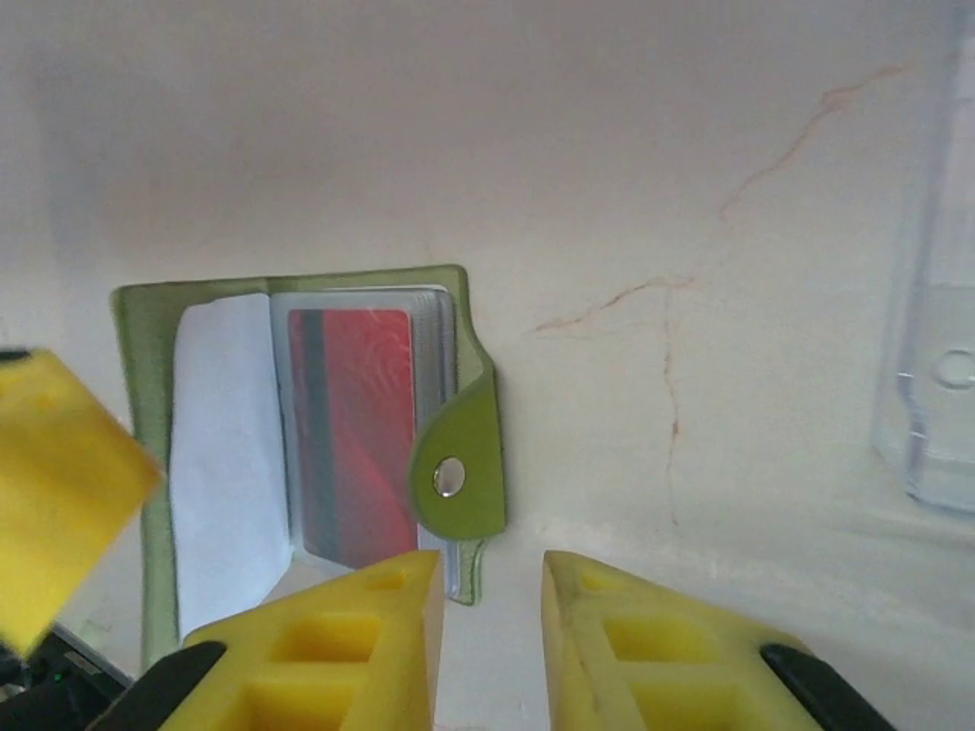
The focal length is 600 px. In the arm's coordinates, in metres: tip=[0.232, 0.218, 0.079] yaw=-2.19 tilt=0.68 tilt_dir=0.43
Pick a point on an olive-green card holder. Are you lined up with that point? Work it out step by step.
Olive-green card holder: pixel (305, 442)
Spot straight below the gripper: (649, 469)
Error right in the image ≈ -0.127 m
Error up in the image ≈ -0.013 m (measured in the arm's xy plane; from this camera angle, the point appears above the landing spot)
Image right, in the arm's axes = (cos(yaw), sin(yaw)) = (cos(-2.19), sin(-2.19)) = (-0.580, -0.814)
Image up, in the arm's axes = (-sin(yaw), cos(yaw)) = (0.814, -0.580)
Move = error right * image right + error up * image up = -0.127 * (-0.580, -0.814) + (-0.013) * (0.814, -0.580) = (0.063, 0.111) m
New position = tip + move = (0.232, 0.218) + (0.063, 0.111) = (0.295, 0.329) m
Distance to move = sqrt(0.063^2 + 0.111^2) = 0.128 m
Lined up (within 0.02 m)? 0.128 >= 0.02, so no
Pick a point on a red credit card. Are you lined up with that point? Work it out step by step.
Red credit card: pixel (354, 434)
Spot straight below the gripper: (649, 469)
Error right in the image ≈ -0.101 m
Error up in the image ≈ -0.005 m (measured in the arm's xy plane; from this camera angle, the point appears above the landing spot)
Image right, in the arm's axes = (cos(yaw), sin(yaw)) = (cos(-2.19), sin(-2.19)) = (-0.580, -0.814)
Image up, in the arm's axes = (-sin(yaw), cos(yaw)) = (0.814, -0.580)
Move = error right * image right + error up * image up = -0.101 * (-0.580, -0.814) + (-0.005) * (0.814, -0.580) = (0.055, 0.085) m
New position = tip + move = (0.232, 0.218) + (0.055, 0.085) = (0.287, 0.303) m
Distance to move = sqrt(0.055^2 + 0.085^2) = 0.101 m
Lined up (within 0.02 m)? 0.101 >= 0.02, so no
